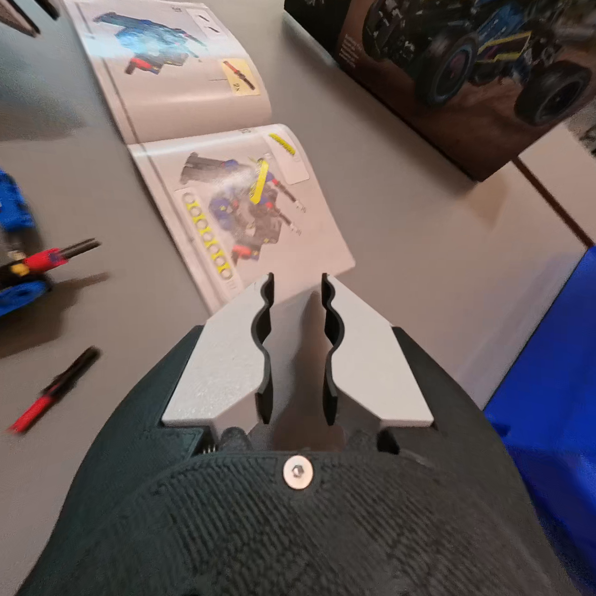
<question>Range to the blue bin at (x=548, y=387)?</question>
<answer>14.9 centimeters</answer>
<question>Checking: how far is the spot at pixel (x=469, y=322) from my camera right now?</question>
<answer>19.4 centimeters</answer>
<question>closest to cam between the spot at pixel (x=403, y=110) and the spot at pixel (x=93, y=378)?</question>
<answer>the spot at pixel (x=93, y=378)</answer>
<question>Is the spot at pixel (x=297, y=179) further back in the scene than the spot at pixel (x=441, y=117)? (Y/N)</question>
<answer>N</answer>
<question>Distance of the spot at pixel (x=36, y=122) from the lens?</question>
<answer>14.5 centimeters</answer>
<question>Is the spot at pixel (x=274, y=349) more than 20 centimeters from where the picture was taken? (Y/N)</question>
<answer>N</answer>
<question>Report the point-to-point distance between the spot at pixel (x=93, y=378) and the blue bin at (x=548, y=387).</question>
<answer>24.8 centimeters</answer>
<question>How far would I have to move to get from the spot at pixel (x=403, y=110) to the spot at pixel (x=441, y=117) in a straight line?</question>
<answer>3.6 centimeters</answer>
